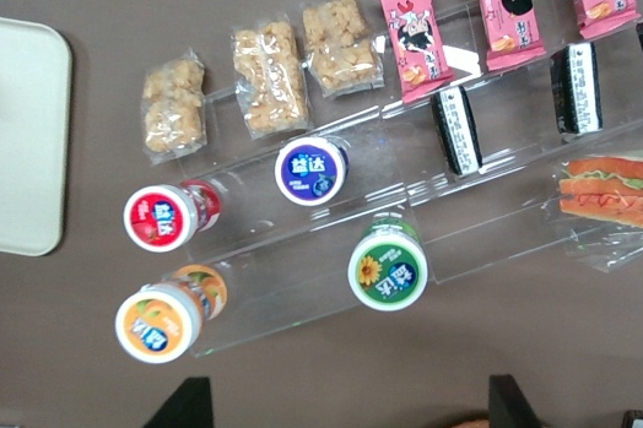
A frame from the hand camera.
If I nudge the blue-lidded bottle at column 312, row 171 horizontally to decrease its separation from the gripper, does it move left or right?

right

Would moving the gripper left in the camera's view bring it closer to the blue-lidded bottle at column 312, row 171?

yes

